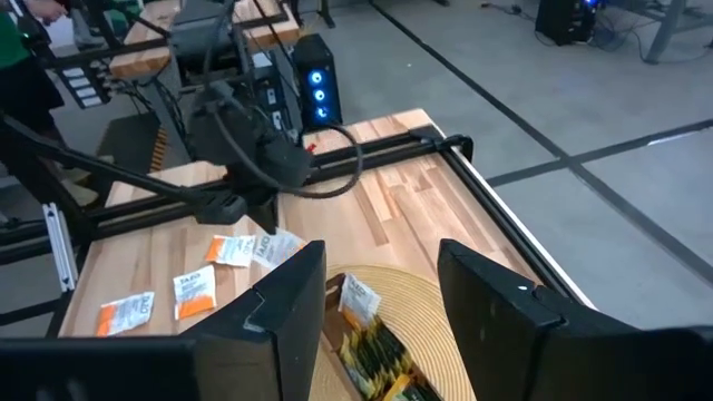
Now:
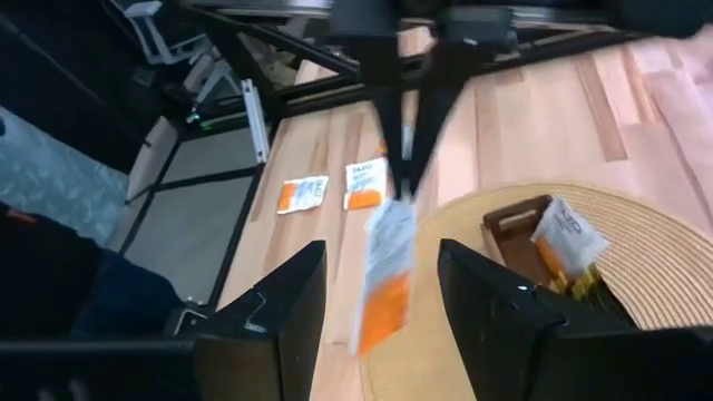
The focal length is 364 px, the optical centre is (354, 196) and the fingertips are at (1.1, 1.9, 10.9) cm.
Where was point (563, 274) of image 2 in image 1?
[359, 326]
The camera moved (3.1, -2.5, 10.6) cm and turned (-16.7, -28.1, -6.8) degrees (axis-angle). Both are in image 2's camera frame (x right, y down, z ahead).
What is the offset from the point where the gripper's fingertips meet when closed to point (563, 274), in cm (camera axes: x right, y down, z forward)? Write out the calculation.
In image 1: (359, 326)
Lens distortion: small
Corrected for the turn = (359, 326) rotated by (16.7, 28.1, 6.8) degrees = (538, 233)
Parallax in y = 233 - 274 = -41 px
Pixels from centre = 233 - 196 = 37 px
Depth = (focal length · move down - pixels from centre · move ahead) / parallax = (364 · (-2.5) - 37 · 10.6) / (-41) = (-910 - 392.2) / (-41) = -1302.2 / (-41) = 31.8 cm
Right of the camera ≈ 18.5 cm
Down from the camera ≈ 6.8 cm
From the fingertips = (right, down, depth) - fingertips = (18.5, 6.8, 31.8) - (1.1, 1.9, 10.9) = (17.4, 4.9, 20.9) cm
Between the fingers? no
